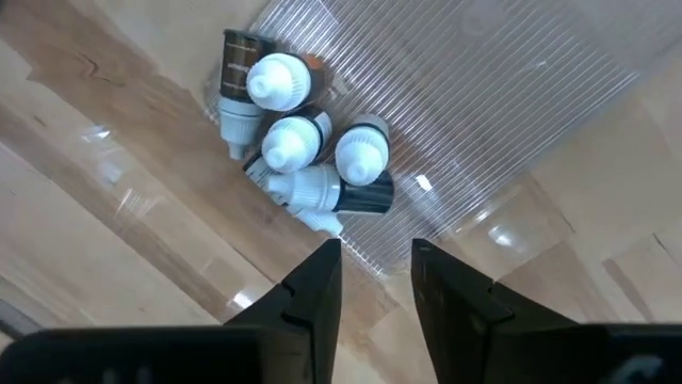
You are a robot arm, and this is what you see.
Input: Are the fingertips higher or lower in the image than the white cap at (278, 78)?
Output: In the image, the fingertips appear lower than the white cap at (278, 78).
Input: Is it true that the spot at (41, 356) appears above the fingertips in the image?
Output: No.
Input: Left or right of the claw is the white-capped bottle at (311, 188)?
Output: I'd say left.
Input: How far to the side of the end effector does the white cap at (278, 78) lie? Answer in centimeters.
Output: It's 3 cm left.
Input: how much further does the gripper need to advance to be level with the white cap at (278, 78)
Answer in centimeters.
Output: The white cap at (278, 78): 2 cm.
